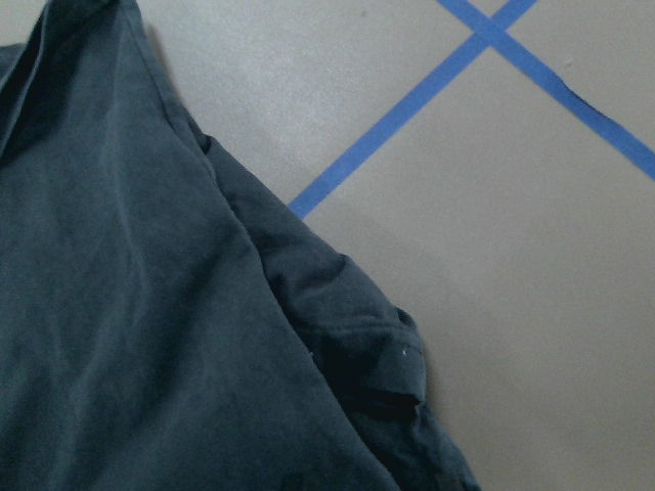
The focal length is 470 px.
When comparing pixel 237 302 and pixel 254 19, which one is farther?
pixel 254 19

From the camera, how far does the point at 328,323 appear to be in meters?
0.176

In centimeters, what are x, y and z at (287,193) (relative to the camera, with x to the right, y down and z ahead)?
(-2.0, -2.4, 22.2)

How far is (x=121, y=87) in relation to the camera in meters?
0.220

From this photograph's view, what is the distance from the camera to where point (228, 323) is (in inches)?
7.16

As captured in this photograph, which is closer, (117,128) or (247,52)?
(117,128)

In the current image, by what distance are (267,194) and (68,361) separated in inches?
4.43

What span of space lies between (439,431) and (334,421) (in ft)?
0.142

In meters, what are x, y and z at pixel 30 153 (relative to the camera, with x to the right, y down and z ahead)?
(-0.145, -0.044, 0.230)

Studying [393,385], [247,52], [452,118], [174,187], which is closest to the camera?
[393,385]

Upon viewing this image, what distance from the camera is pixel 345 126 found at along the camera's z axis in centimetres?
22.5

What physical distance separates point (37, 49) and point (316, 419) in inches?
8.77

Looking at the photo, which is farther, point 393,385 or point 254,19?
point 254,19

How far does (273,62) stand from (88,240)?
0.123m

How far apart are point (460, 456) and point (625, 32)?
202mm

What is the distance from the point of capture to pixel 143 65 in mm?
223

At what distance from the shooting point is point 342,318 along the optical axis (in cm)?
17.7

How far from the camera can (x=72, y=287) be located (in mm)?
212

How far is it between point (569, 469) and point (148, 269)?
7.24 inches

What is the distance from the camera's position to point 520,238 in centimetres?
20.5

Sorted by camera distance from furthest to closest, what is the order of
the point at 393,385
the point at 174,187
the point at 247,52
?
the point at 247,52 → the point at 174,187 → the point at 393,385

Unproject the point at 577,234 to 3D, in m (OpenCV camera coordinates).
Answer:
(0.106, -0.004, 0.202)

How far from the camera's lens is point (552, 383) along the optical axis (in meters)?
0.192
